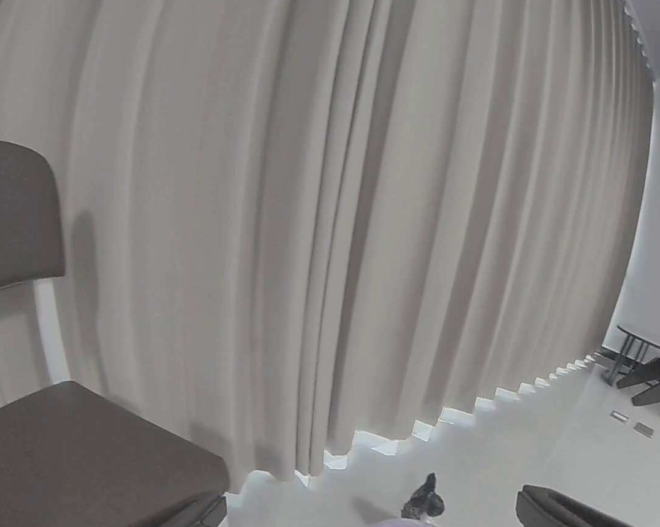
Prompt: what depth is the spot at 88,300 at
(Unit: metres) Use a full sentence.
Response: Looking through the camera, the spot at 88,300 is about 0.546 metres away.

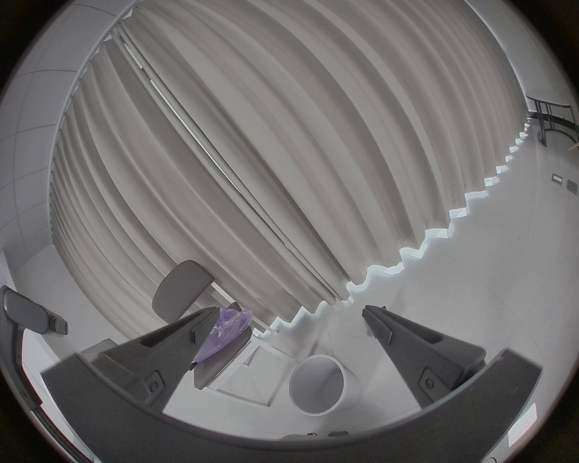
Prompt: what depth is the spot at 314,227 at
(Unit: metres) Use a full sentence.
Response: Looking through the camera, the spot at 314,227 is about 0.746 metres away.

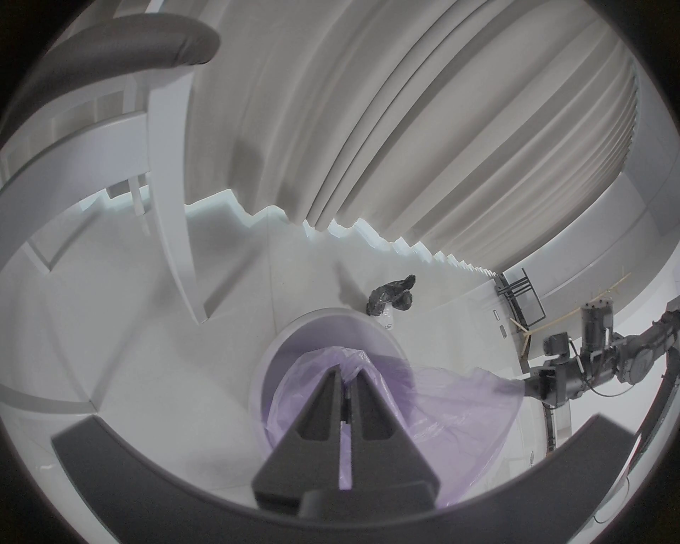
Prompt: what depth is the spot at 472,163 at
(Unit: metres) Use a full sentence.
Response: Looking through the camera, the spot at 472,163 is about 0.494 metres away.

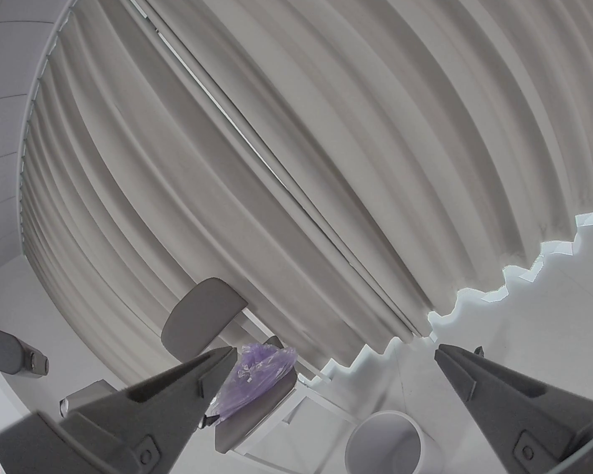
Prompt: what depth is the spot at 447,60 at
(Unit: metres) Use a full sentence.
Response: Looking through the camera, the spot at 447,60 is about 0.417 metres away.

